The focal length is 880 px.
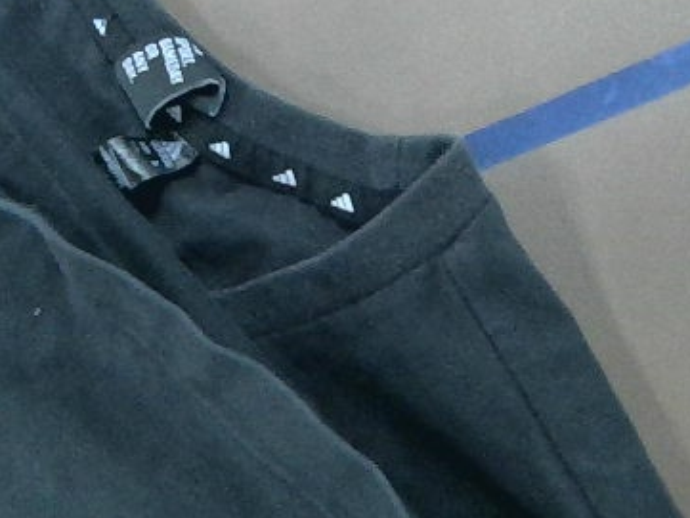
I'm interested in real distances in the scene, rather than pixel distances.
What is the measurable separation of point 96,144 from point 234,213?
49 mm

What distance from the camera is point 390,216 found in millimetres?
207

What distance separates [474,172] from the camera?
8.01 inches

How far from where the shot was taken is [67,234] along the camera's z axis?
0.237 meters

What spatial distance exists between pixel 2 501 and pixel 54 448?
22 mm

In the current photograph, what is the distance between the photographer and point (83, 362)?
0.772 feet

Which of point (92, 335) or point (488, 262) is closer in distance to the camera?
point (488, 262)

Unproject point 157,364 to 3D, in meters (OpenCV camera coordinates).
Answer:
(-0.046, 0.026, 0.217)

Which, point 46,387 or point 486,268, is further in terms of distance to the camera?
point 46,387

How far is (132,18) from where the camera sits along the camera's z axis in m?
0.248

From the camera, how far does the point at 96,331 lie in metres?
0.229

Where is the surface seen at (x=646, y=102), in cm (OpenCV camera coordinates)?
(7.1, -3.7, 20.8)

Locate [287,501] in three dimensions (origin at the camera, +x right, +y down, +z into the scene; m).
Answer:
(-0.013, 0.056, 0.209)

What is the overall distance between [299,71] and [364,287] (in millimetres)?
64

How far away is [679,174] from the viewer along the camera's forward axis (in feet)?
0.671

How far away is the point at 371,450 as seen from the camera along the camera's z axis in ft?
0.710

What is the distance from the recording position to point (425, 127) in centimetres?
22.4

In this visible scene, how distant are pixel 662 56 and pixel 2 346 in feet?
0.610

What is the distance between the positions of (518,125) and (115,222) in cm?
10.6

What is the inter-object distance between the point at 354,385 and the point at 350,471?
0.086 feet

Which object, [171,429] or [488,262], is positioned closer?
[488,262]
